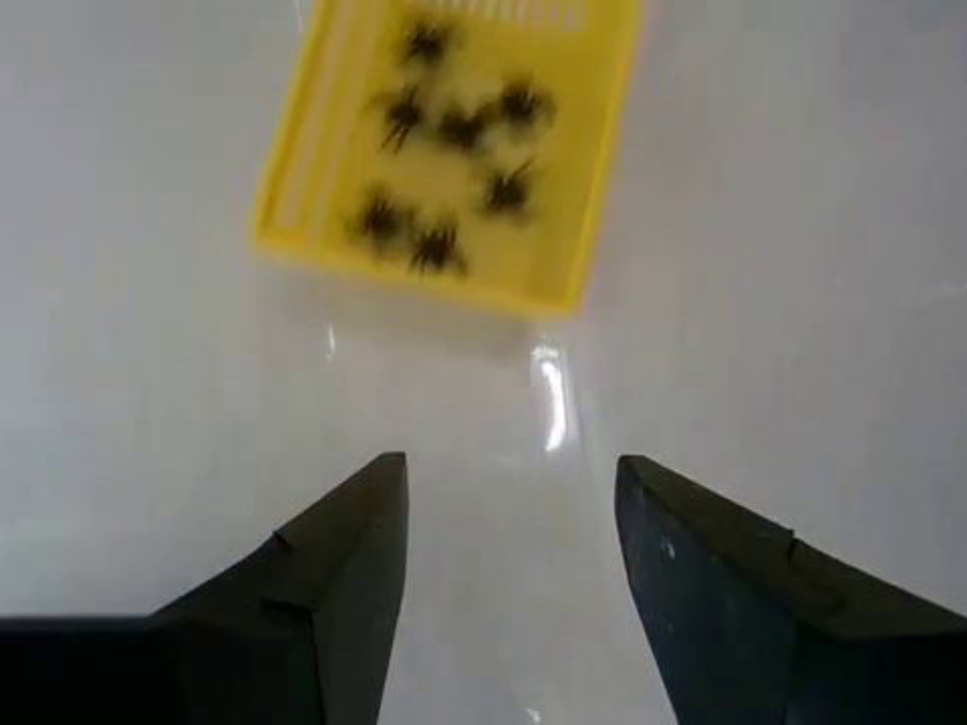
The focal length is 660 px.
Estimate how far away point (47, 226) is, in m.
0.273
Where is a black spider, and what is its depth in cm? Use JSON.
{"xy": [405, 113], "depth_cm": 27.8}
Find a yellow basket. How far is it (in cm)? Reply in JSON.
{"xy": [544, 49], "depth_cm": 28.4}
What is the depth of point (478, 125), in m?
0.279
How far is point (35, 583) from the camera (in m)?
0.253
